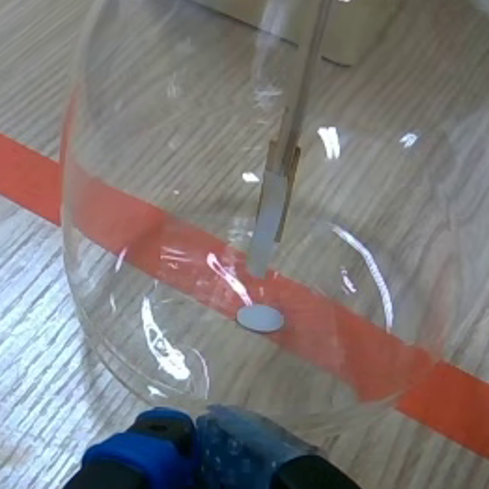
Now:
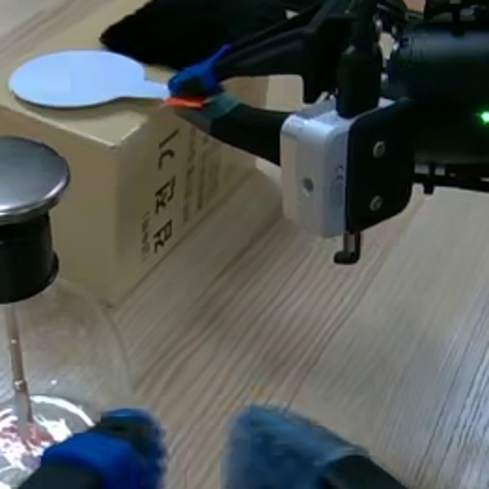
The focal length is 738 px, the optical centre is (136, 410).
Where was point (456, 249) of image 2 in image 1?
out of view
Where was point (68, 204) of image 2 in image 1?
out of view
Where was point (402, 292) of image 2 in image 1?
out of view
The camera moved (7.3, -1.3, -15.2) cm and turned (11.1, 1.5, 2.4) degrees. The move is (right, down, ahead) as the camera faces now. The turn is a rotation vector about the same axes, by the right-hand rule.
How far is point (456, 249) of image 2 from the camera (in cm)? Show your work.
Match in image 1: out of view, so can't triangulate
Estimated depth ≈ 45.0 cm
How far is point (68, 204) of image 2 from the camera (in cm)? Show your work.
Match in image 1: out of view, so can't triangulate
Estimated depth ≈ 39.1 cm
